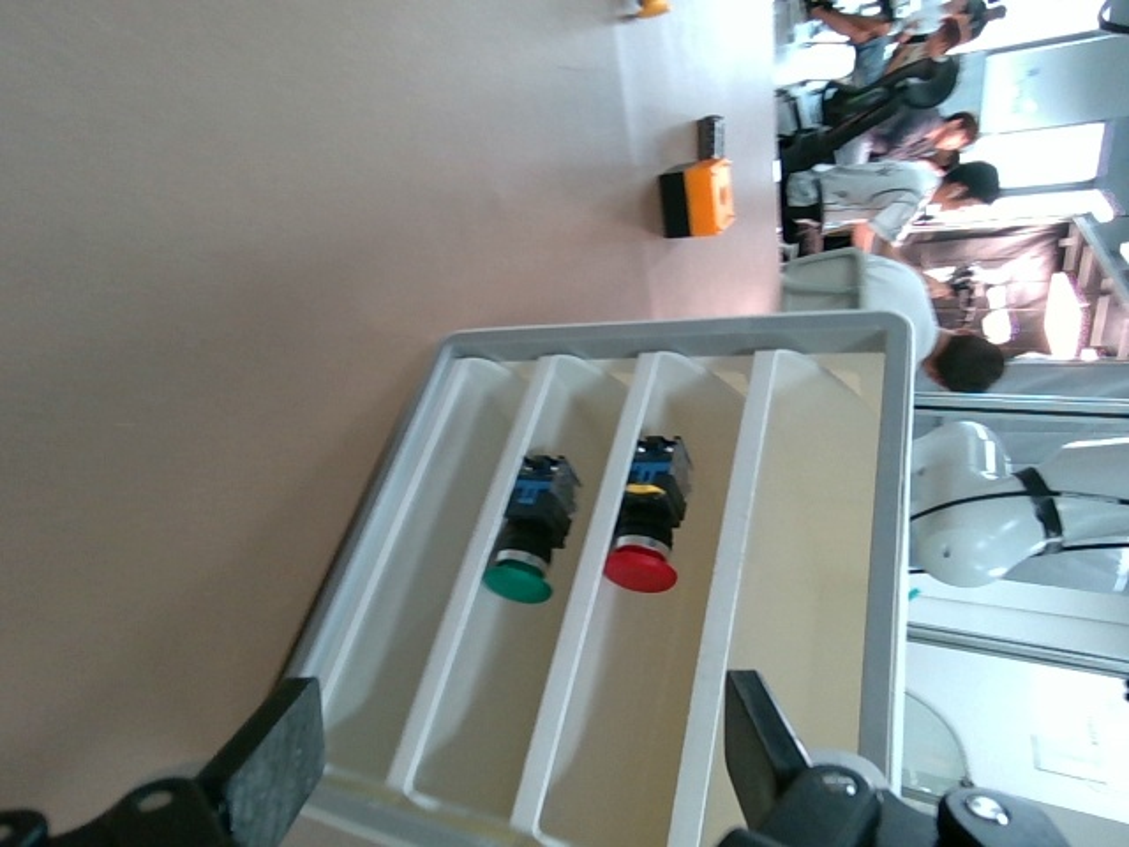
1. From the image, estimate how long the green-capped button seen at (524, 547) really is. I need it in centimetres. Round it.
8
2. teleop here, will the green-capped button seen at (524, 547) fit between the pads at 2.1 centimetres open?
no
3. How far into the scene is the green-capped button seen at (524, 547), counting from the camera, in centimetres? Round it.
36
